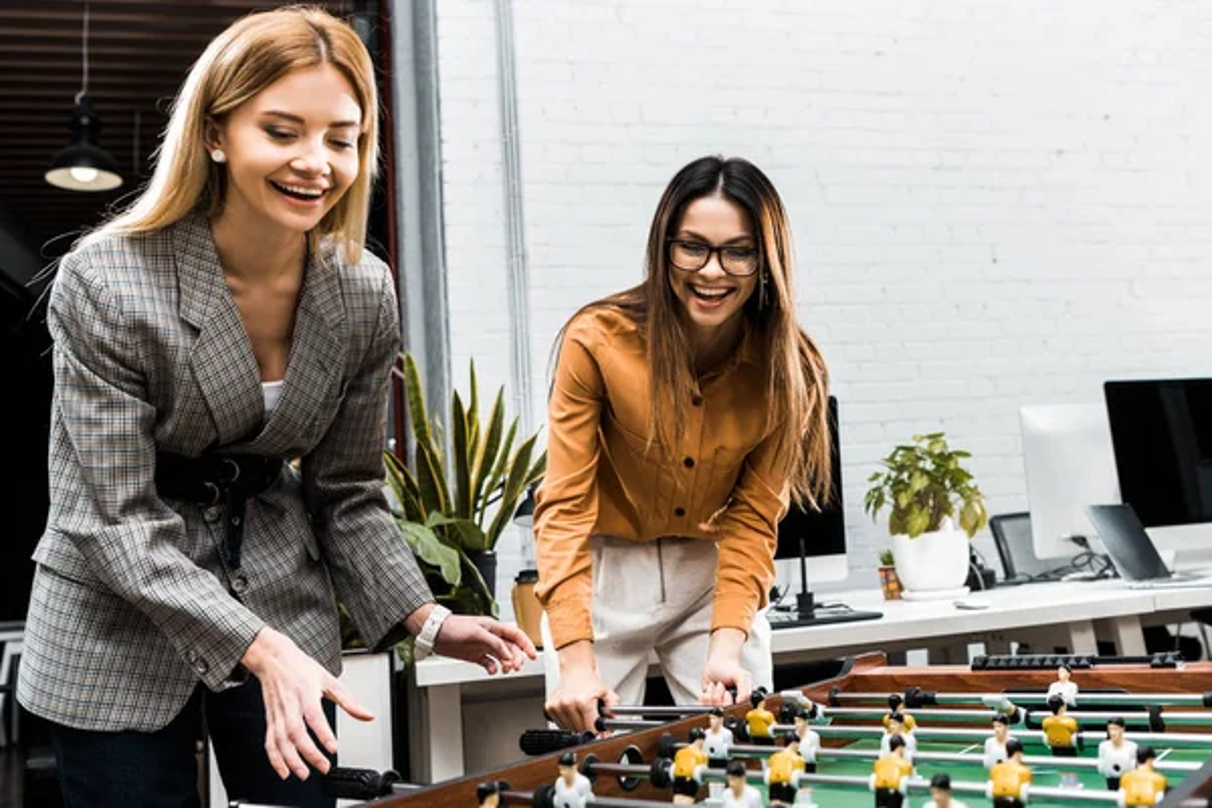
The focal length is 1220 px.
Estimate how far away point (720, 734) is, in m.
1.272
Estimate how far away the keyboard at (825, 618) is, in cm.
288.5
